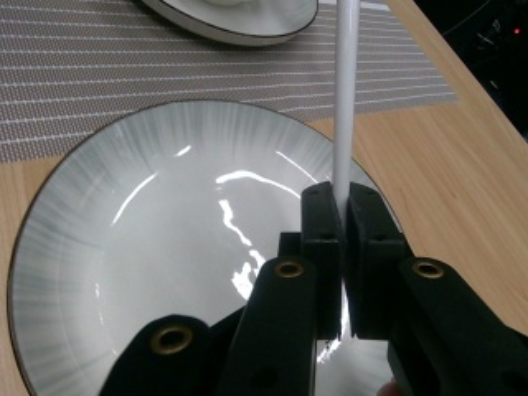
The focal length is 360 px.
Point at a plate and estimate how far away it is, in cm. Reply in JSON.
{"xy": [164, 207], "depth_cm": 18.3}
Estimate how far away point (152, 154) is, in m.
0.183
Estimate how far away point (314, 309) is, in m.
0.061
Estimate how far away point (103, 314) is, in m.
0.150
